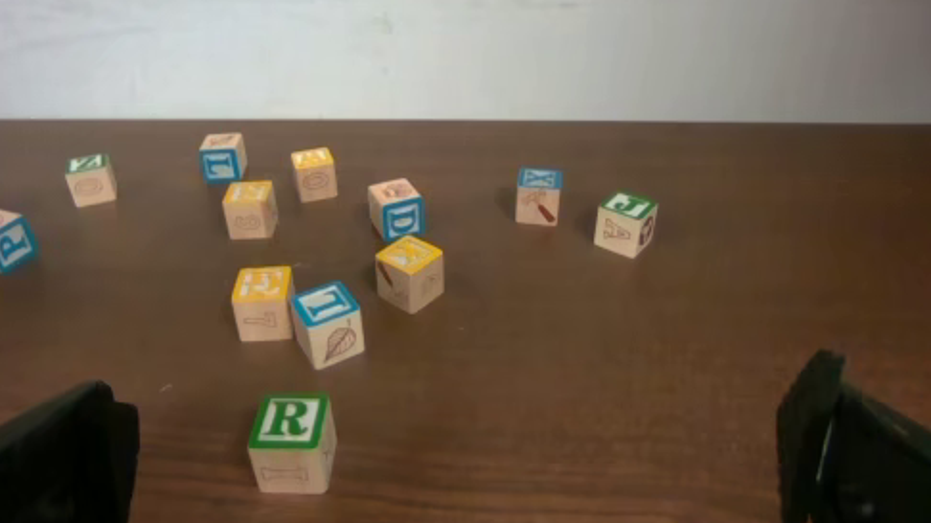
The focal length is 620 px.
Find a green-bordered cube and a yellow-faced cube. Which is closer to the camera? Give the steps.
Green-bordered cube: pixel (294, 443), depth ≈ 25.9 cm
Yellow-faced cube: pixel (408, 263), depth ≈ 36.8 cm
Compare the depths: 25.9 < 36.8
Answer: green-bordered cube
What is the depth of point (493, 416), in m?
0.307
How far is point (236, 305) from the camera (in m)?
0.343
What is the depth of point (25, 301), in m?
0.393
